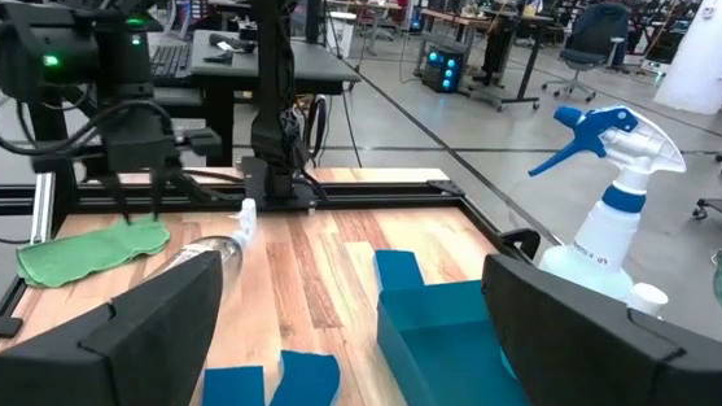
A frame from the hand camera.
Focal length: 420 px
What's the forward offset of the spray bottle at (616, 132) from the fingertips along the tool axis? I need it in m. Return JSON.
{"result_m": 0.280}

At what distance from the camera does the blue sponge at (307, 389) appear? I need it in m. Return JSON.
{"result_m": 0.450}

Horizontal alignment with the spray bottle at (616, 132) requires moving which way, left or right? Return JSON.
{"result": "right"}

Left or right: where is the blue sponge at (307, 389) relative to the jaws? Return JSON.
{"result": "left"}

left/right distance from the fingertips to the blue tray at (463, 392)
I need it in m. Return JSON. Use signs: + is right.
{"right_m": 0.157}

